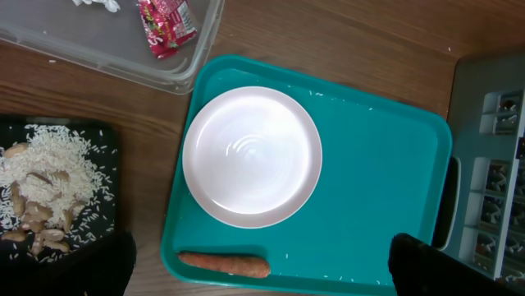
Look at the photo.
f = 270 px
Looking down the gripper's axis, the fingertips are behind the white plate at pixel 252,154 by 254mm.
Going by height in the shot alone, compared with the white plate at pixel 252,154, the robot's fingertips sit lower.
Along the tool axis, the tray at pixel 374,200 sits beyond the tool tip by 272mm.
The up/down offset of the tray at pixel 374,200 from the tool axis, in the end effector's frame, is 186mm down.
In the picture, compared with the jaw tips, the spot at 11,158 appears higher.
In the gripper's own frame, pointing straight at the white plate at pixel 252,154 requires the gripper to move down.
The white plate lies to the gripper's left.
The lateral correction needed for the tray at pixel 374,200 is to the right.
